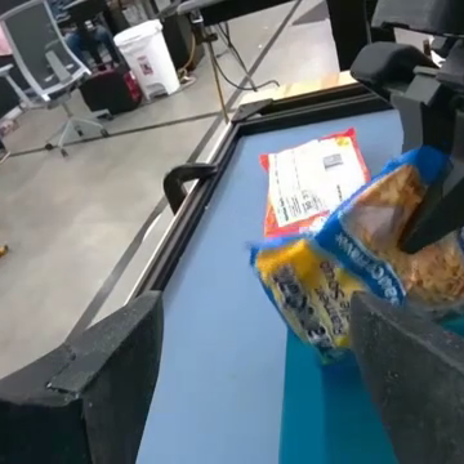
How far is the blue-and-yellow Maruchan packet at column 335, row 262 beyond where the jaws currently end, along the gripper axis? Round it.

11 cm.

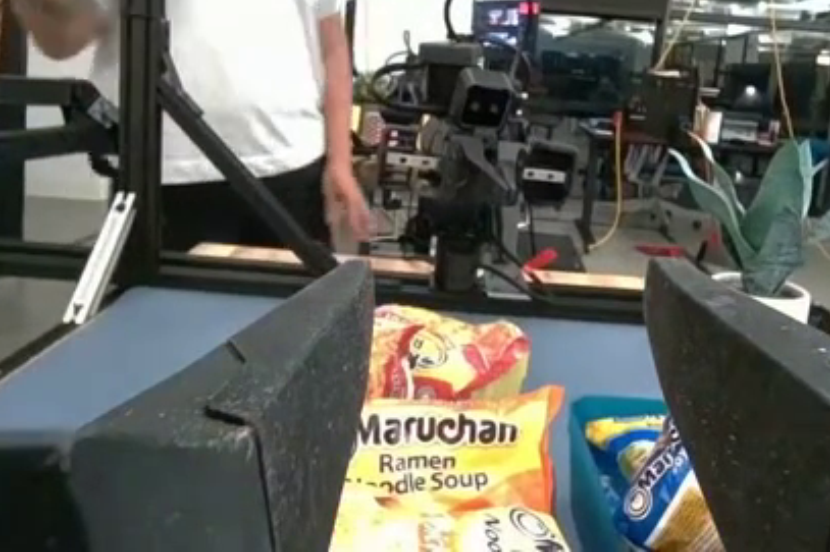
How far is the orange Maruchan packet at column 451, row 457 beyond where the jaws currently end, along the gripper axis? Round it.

14 cm.

